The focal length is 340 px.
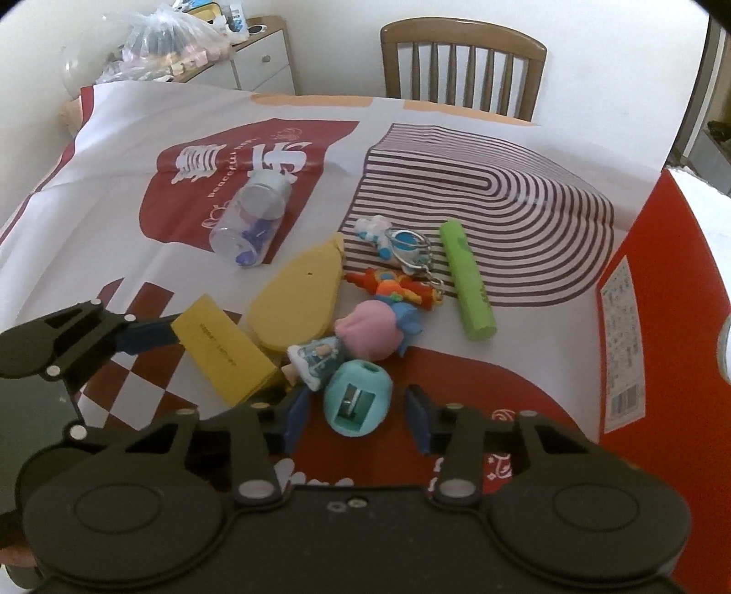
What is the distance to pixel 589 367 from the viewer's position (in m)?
0.171

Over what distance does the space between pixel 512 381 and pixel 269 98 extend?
1.508 ft

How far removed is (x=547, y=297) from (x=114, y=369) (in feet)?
0.971

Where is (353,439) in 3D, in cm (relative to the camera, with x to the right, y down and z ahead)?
(-0.3, 6.4, 16.4)

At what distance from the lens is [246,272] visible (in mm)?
231

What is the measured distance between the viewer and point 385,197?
0.837 ft

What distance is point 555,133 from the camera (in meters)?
0.310

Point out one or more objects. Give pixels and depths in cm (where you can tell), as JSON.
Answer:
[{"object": "red shoebox", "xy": [658, 311]}, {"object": "green cylinder", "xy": [465, 281], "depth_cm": 19.0}, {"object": "plastic bag", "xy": [168, 41]}, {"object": "teal pencil sharpener", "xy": [359, 395], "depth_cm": 14.5}, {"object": "wooden chair", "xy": [464, 33], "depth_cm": 64.7}]

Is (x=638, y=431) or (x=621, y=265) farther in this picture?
(x=621, y=265)

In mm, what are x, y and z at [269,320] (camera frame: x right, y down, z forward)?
(-51, 5, 191)

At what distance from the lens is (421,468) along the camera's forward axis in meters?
0.152

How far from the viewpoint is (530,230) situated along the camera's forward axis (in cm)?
22.6

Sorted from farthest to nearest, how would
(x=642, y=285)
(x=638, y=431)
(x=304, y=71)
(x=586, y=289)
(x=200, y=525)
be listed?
(x=304, y=71)
(x=586, y=289)
(x=642, y=285)
(x=638, y=431)
(x=200, y=525)

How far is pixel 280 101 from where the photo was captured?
0.389 metres

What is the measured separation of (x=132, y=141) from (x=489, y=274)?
543 mm

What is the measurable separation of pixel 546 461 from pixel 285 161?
301 millimetres

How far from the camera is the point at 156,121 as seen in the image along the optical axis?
1.399ft

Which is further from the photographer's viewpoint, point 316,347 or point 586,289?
point 586,289
